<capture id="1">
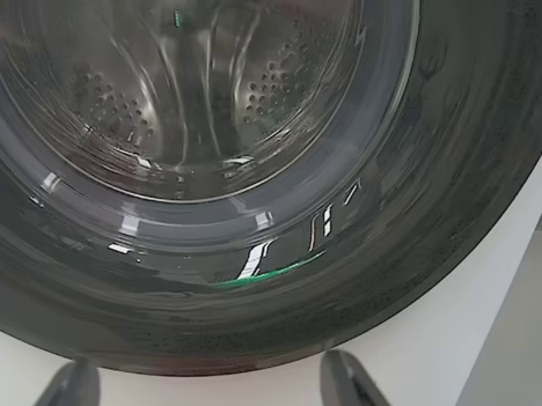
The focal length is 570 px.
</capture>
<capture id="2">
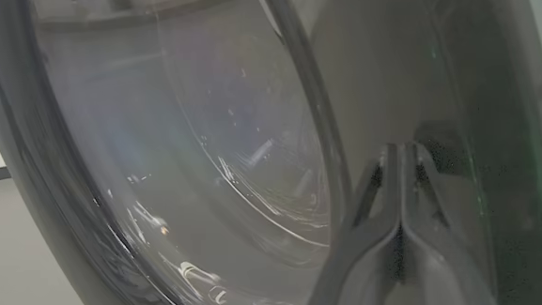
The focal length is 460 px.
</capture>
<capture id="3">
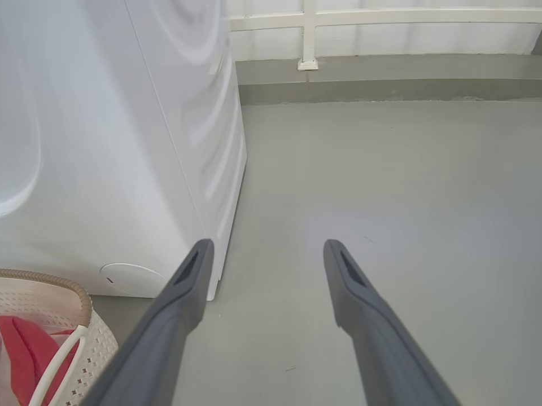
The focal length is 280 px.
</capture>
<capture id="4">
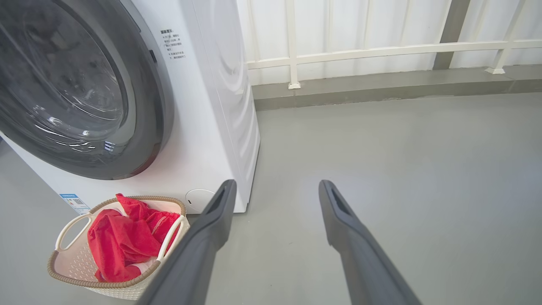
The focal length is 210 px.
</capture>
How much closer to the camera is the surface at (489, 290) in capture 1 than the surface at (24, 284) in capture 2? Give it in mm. 530 mm
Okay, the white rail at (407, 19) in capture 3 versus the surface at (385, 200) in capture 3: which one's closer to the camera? The surface at (385, 200) in capture 3
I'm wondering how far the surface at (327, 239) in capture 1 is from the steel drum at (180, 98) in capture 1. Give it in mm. 141 mm
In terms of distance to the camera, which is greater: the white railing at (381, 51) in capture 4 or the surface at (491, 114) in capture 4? The white railing at (381, 51) in capture 4
